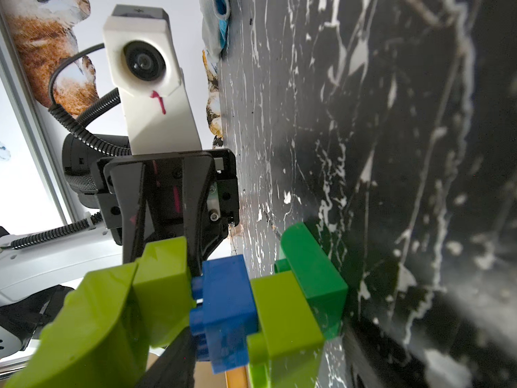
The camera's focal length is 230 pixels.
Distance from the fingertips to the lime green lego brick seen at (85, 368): 6.2 cm.
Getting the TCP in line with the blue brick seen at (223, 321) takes 1.8 cm to the left and 1.7 cm up.
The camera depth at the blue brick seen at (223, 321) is 8.2 cm.
